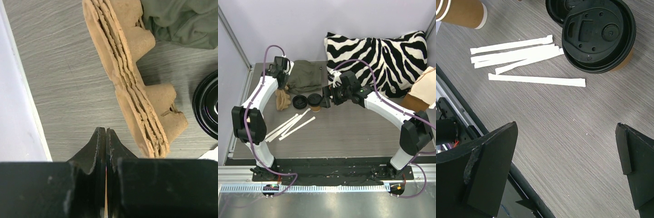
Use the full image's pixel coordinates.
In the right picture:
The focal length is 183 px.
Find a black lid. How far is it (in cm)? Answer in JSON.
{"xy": [599, 34], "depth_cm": 19.9}
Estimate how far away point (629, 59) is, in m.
0.267
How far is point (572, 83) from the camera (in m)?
0.326
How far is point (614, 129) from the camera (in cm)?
29.9
